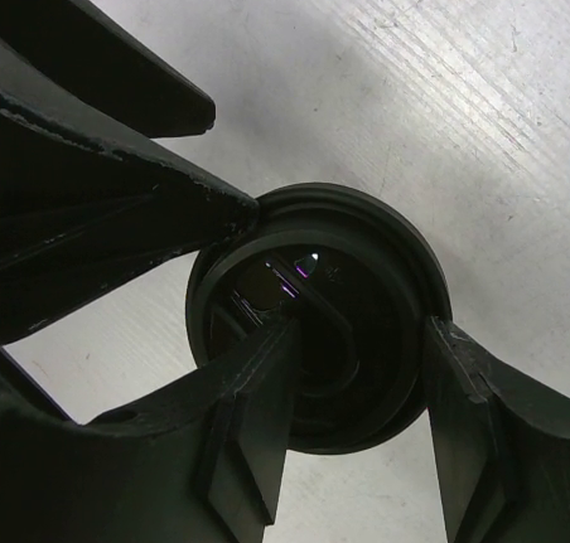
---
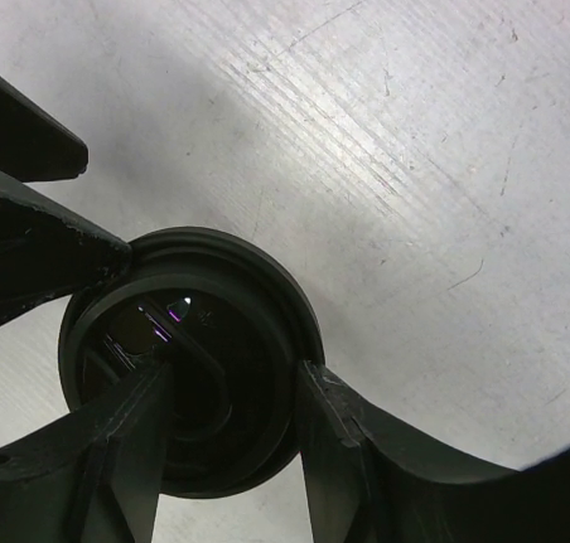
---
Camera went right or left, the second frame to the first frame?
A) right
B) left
B) left
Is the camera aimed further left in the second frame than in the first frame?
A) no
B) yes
A) no
